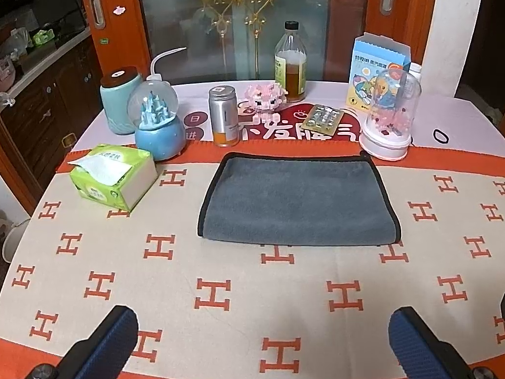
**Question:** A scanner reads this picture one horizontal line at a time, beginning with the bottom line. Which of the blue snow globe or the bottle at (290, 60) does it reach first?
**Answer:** The blue snow globe.

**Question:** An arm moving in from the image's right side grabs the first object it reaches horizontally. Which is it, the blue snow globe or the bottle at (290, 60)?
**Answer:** The bottle.

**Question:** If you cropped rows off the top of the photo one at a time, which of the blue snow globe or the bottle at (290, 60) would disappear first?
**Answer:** The bottle.

